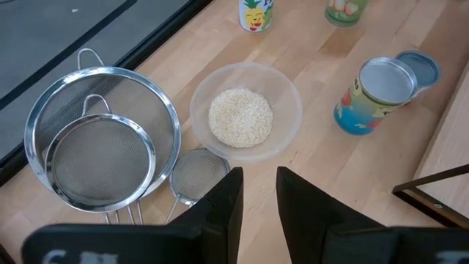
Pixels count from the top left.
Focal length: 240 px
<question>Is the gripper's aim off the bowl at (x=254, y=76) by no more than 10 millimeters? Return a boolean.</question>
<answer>false</answer>
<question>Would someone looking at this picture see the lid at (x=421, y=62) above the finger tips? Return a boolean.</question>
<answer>True.</answer>
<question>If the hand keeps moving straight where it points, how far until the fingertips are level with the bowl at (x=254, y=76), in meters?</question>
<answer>The bowl at (x=254, y=76) is 0.286 meters ahead.</answer>
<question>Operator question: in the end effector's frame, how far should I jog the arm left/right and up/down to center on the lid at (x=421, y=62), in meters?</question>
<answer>The gripper should go 0.263 meters right and 0.036 meters up.</answer>
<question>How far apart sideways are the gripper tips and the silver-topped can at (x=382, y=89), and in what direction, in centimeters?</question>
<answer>It comes to 16.6 centimeters right.</answer>
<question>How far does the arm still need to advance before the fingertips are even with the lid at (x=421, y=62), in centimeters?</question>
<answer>Looks like 26.9 centimeters.</answer>
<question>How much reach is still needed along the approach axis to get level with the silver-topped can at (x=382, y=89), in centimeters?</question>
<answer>I'd say 19.2 centimeters.</answer>
